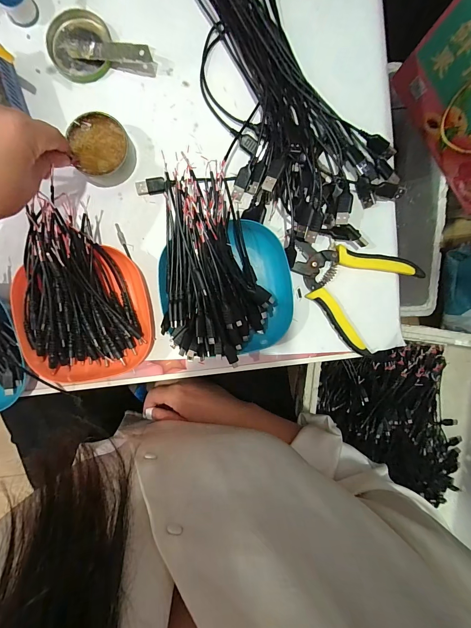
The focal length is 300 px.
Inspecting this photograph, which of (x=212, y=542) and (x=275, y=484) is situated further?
(x=275, y=484)

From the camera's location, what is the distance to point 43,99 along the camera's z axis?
12.73 inches

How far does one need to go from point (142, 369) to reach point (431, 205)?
681mm

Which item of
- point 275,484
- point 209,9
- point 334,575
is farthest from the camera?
point 209,9

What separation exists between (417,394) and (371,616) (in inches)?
18.81

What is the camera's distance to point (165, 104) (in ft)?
1.079

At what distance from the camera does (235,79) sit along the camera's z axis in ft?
1.073

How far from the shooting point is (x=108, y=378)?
0.345 m

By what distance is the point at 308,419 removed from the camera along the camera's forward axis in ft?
1.412

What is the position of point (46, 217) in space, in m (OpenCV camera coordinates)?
(-0.180, -0.092, 0.282)

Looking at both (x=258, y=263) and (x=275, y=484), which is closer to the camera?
(x=275, y=484)

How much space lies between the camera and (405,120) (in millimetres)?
616

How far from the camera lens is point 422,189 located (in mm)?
669

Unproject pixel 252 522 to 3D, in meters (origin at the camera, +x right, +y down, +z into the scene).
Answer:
(0.012, 0.151, 0.214)

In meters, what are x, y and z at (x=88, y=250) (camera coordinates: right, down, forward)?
(-0.149, -0.064, 0.302)

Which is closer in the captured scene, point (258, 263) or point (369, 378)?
point (258, 263)

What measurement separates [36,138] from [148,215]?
122mm

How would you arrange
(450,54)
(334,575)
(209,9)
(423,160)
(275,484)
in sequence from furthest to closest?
(423,160)
(450,54)
(209,9)
(275,484)
(334,575)

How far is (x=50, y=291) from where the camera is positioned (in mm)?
301

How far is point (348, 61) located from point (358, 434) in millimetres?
574

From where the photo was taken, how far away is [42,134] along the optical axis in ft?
0.769

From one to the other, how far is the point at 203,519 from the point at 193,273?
210 millimetres

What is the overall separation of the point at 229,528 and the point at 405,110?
772mm
